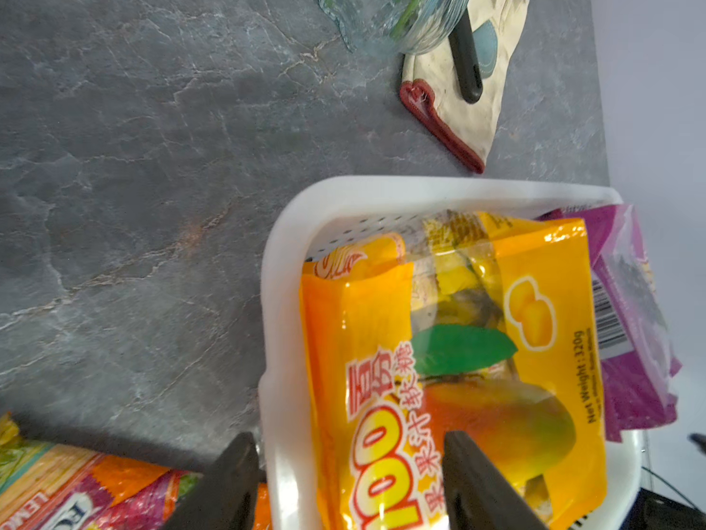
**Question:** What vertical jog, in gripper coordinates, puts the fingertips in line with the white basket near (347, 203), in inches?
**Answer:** 2.1 inches up

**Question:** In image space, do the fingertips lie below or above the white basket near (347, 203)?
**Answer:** Below

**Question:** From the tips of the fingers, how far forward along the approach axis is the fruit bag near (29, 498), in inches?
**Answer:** 0.6 inches

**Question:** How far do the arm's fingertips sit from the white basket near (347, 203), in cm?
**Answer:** 7.8 centimetres

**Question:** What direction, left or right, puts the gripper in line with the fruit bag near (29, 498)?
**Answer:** Left

